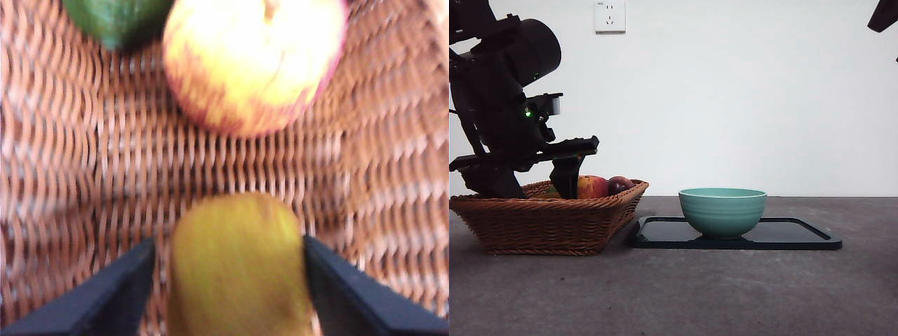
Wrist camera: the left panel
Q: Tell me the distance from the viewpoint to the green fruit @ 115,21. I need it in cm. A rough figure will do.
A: 14 cm.
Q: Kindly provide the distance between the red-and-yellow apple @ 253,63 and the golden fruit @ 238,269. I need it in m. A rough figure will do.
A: 0.07 m.
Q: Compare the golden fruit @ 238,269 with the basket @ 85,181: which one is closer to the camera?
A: The golden fruit.
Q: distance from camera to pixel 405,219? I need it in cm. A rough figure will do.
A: 14 cm.
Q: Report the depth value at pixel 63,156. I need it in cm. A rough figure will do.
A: 14 cm.
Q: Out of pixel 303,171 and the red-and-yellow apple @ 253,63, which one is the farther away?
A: Pixel 303,171.
